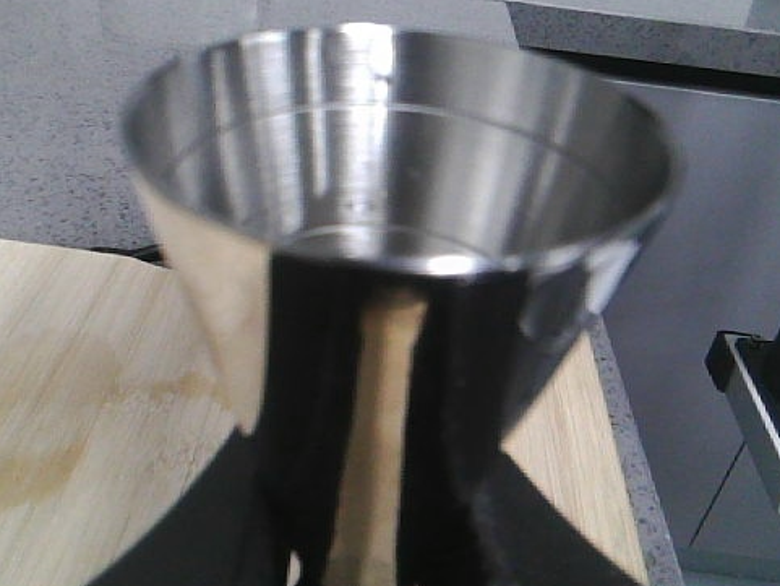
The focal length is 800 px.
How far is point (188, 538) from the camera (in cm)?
6.9
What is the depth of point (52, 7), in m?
0.582
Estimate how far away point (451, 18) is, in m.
0.670
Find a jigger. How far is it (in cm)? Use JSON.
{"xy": [396, 215], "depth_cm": 12.0}
